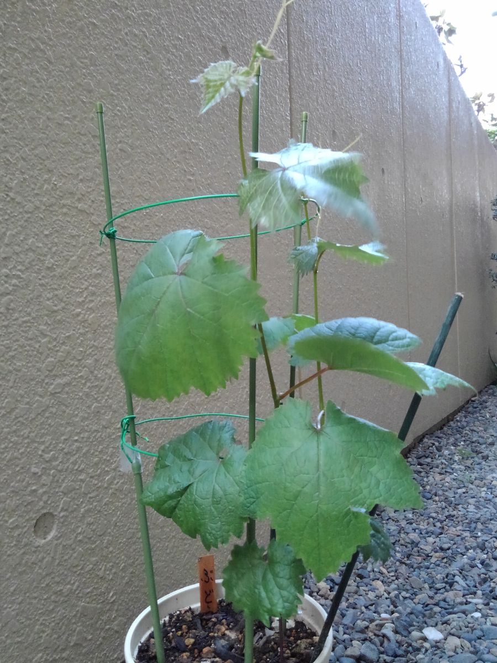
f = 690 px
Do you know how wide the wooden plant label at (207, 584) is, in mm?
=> Around 21 mm, I'd say.
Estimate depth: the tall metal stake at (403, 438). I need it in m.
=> I'd estimate 0.738 m.
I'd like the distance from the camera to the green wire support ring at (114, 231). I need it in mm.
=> That's 735 mm.
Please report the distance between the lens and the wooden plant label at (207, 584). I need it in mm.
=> 886 mm, roughly.
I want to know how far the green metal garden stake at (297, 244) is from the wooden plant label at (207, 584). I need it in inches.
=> Approximately 17.6 in.
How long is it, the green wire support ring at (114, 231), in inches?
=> Around 9.1 in long.
